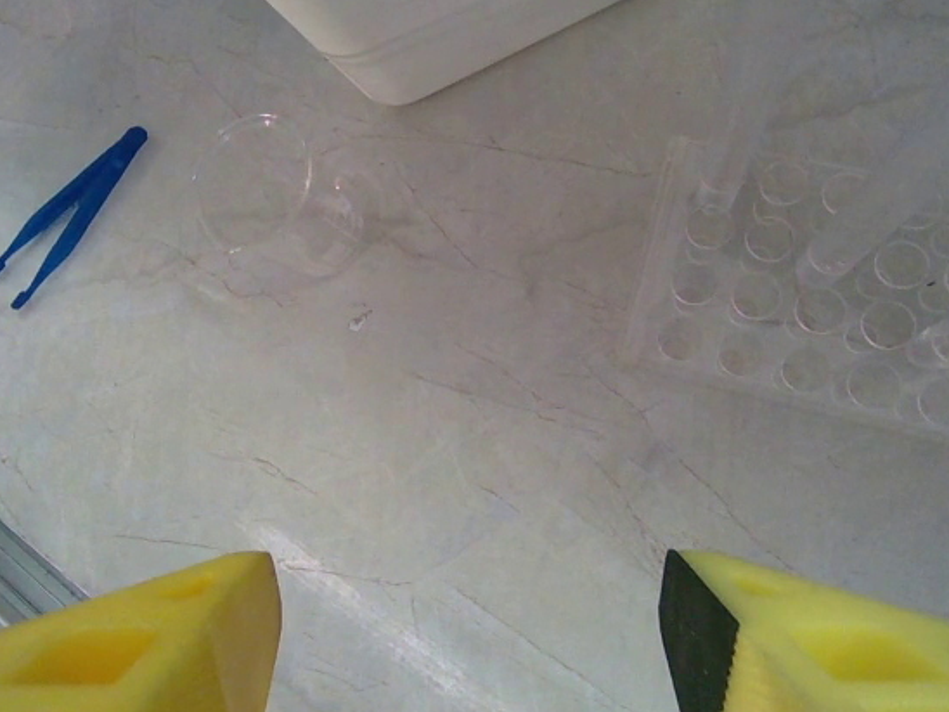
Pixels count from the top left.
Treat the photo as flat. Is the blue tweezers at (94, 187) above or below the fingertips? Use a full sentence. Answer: The blue tweezers at (94, 187) appears above the fingertips in the photo.
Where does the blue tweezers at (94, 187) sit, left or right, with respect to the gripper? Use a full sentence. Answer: Compared with the jaws, the blue tweezers at (94, 187) is off to the left.
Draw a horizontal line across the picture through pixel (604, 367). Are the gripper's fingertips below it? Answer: Yes.
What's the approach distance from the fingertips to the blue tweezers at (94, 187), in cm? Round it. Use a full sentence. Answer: Counting only the direction the gripper points, the blue tweezers at (94, 187) is ahead of the jaw tips by 26cm.
